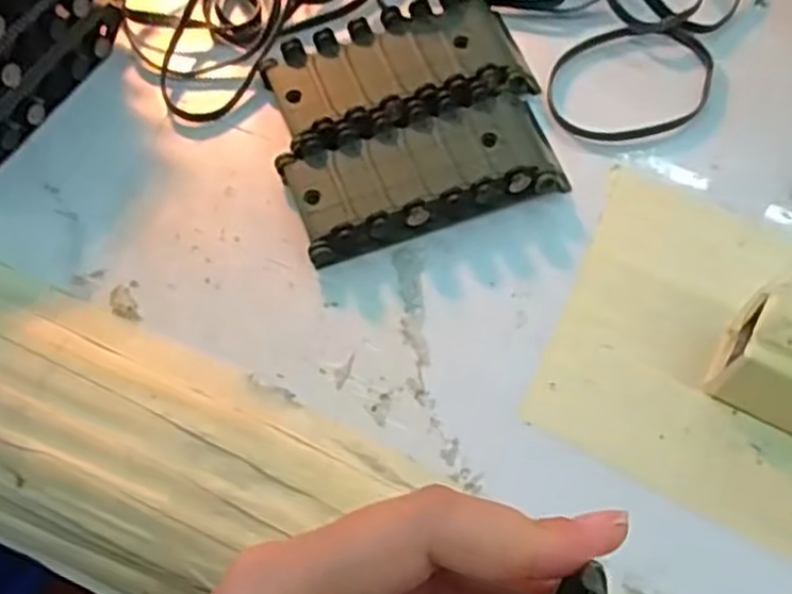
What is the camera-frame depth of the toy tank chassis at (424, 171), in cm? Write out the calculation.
Opposite edges: (298, 213), (544, 136)
True size across the line of sight ≈ 9.2 cm
Size in pixels = √((544 − 298)² + (213 − 136)²) = 258 px
Focal length ≈ 780 px
Distance from the camera = focal length × true size ÷ size in pixels = 780 × 9.2 ÷ 258 = 27.8 cm
